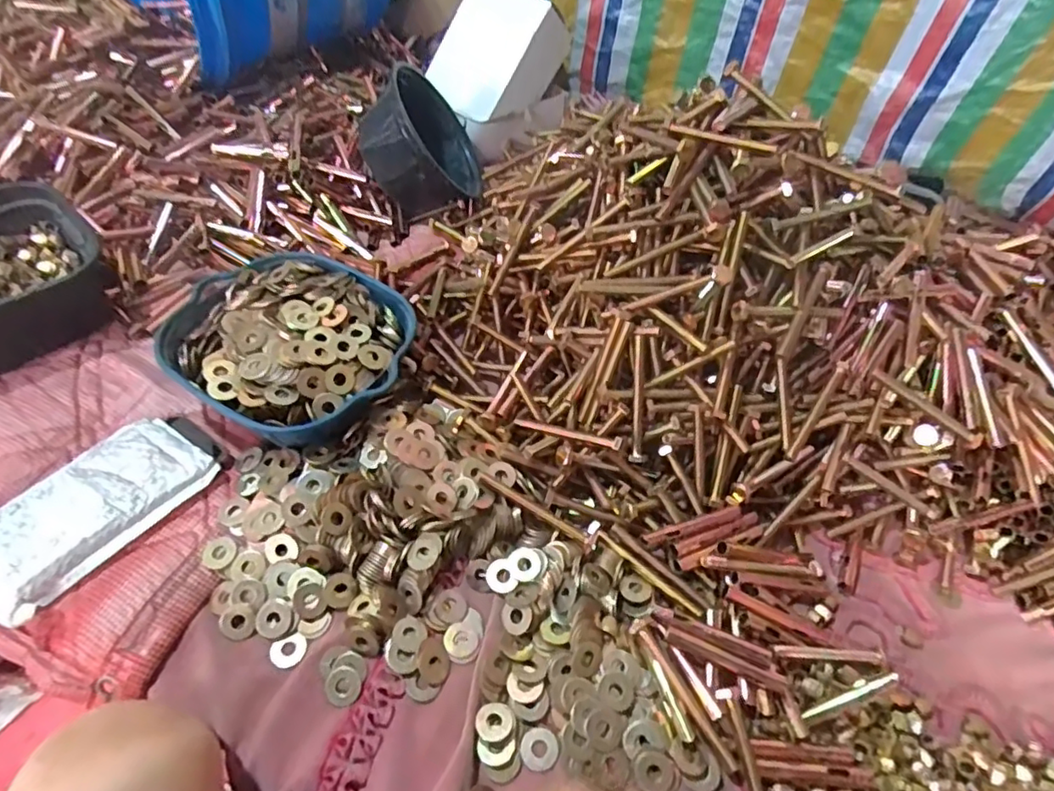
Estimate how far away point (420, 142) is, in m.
0.71
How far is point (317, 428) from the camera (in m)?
0.52
